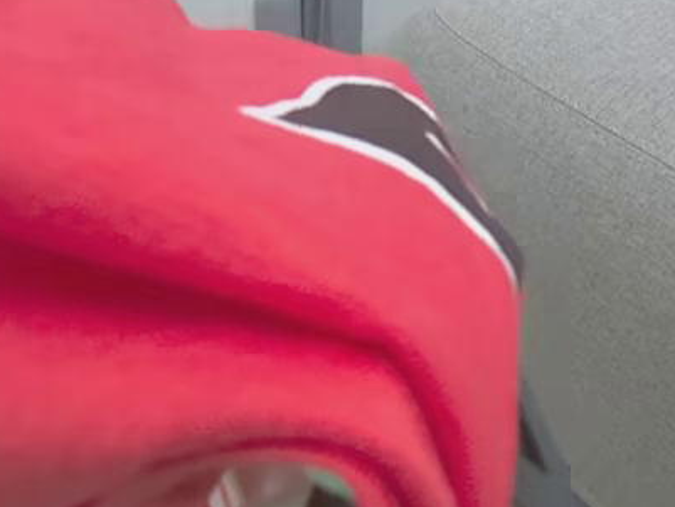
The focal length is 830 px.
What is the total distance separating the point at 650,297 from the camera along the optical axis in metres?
0.389

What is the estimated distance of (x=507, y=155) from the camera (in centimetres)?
45.3

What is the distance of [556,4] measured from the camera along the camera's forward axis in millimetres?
485

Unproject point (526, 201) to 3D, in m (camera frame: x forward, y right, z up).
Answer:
(0.446, 0.105, 0.029)

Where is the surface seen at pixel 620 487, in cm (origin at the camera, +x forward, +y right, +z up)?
(45.1, 16.4, -13.6)

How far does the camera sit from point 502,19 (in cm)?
49.0

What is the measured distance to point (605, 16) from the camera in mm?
468

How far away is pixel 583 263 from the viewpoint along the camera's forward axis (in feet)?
1.377

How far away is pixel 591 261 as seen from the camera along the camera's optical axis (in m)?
0.415

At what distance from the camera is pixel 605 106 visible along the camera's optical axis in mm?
421

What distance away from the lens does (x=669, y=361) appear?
388 millimetres

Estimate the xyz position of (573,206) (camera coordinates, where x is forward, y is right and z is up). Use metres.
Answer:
(0.420, 0.125, 0.025)
